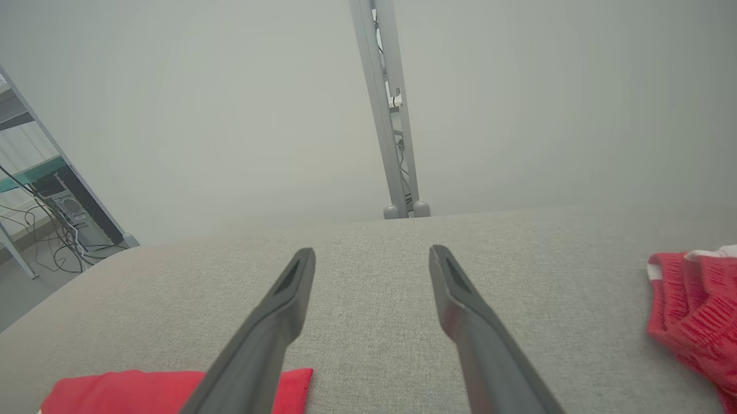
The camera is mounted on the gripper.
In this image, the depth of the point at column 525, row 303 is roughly 234 millimetres.
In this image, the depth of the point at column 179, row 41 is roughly 587 millimetres.
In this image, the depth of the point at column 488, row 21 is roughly 466 millimetres.
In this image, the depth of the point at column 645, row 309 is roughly 209 millimetres.
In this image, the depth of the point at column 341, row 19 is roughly 513 millimetres.
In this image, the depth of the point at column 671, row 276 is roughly 207 millimetres.
